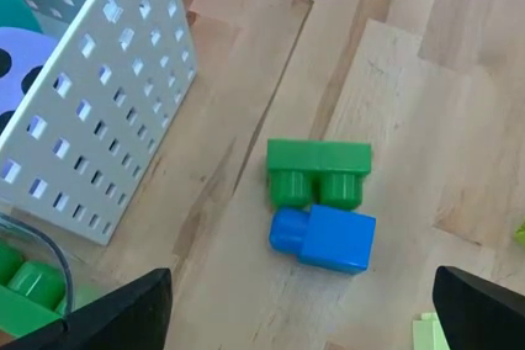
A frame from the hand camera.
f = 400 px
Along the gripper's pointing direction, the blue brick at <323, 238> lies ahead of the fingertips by 114 mm.
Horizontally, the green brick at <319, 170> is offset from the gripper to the right.
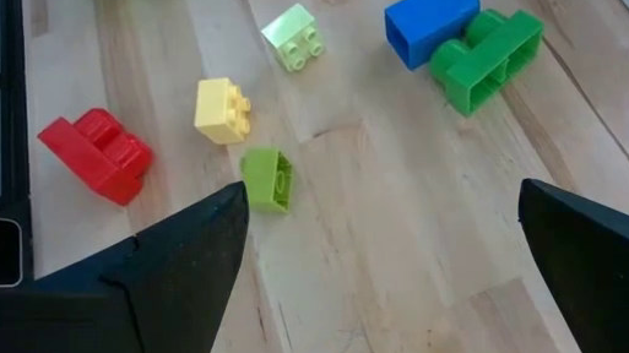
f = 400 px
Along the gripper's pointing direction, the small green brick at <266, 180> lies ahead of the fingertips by 102 mm.
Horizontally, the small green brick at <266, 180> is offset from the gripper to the left.
